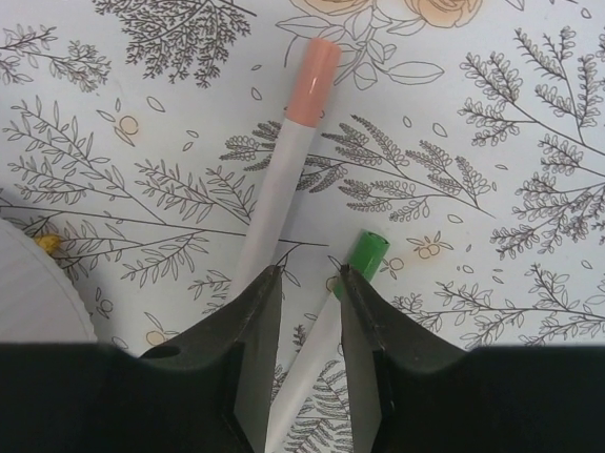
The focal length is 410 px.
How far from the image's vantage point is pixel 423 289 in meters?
0.178

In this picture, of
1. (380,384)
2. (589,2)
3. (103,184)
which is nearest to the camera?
(380,384)

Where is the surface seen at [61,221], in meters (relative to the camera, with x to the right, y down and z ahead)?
(-0.104, -0.002, 0.179)

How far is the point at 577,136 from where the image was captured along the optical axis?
6.12 inches

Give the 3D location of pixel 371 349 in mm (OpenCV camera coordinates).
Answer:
(13, 23, 76)

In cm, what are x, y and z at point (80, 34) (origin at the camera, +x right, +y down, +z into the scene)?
(-8.4, -7.3, 15.6)

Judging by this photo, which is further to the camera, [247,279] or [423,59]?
[247,279]

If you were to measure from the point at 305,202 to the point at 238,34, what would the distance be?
0.225 ft

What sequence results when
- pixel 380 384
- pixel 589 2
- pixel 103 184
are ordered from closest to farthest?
pixel 380 384, pixel 589 2, pixel 103 184

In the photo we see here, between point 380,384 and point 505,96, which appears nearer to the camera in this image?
point 380,384

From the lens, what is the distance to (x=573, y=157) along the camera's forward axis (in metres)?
0.158

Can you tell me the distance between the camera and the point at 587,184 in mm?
161

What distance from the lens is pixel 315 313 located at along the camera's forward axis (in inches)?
7.30

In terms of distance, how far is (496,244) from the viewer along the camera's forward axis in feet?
0.559

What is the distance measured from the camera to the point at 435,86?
154mm

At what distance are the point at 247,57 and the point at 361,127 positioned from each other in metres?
0.051

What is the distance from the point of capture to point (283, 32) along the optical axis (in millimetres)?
152

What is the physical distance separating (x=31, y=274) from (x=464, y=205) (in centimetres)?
16.6

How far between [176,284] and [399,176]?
0.352 feet

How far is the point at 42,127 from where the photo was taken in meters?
0.168

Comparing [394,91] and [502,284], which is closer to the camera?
[394,91]

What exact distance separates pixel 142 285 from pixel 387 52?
14.2cm

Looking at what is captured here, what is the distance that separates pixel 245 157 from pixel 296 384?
108 millimetres
